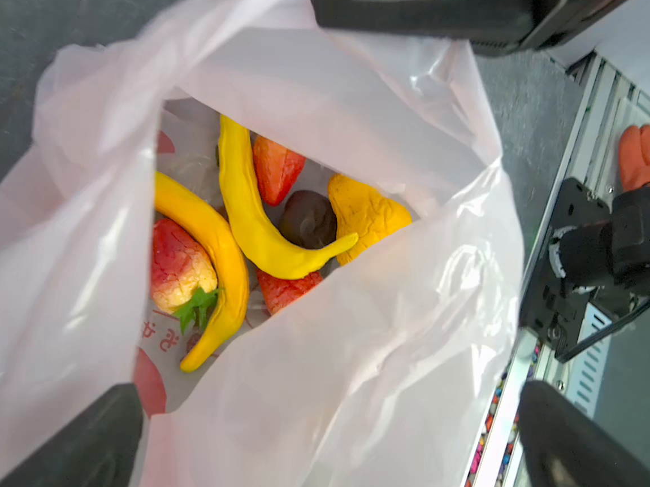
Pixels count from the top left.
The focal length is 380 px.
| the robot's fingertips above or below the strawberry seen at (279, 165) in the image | below |
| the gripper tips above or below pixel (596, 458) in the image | above |
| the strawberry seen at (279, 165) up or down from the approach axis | down |
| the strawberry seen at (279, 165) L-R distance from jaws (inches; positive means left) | +1.3 |
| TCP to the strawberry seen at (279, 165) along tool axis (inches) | 9.5 |
